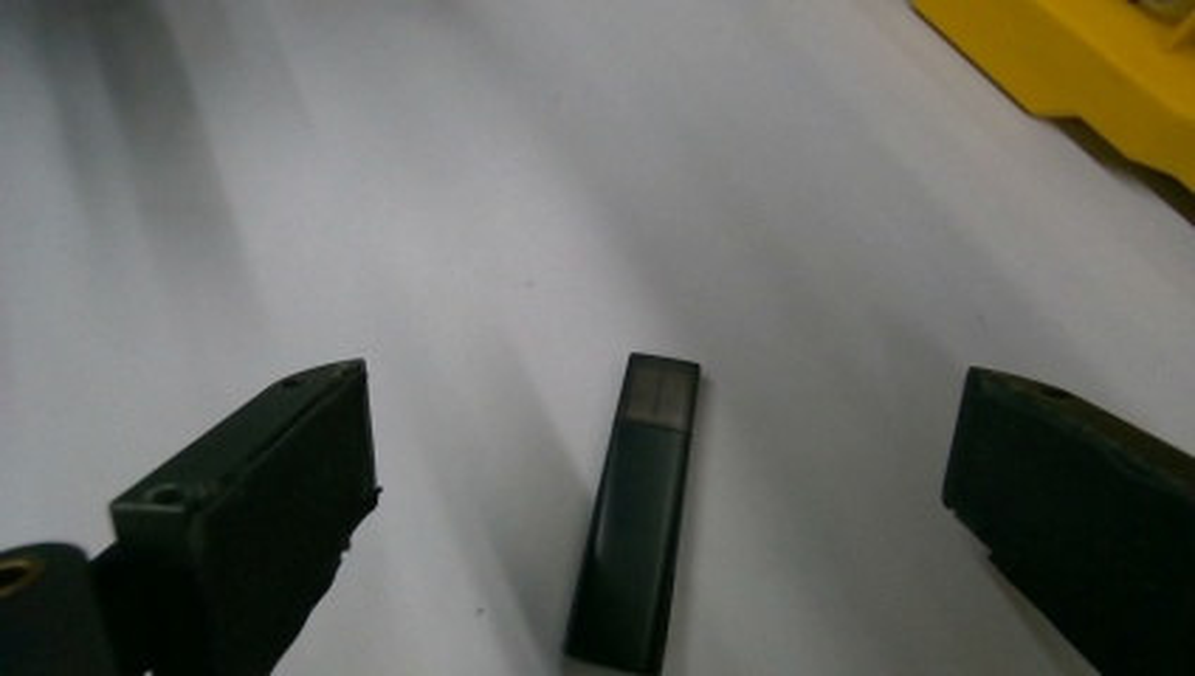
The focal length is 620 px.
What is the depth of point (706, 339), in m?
0.14
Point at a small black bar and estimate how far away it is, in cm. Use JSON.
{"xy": [615, 637], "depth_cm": 11.0}
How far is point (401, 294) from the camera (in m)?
0.15
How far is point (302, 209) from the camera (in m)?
0.17
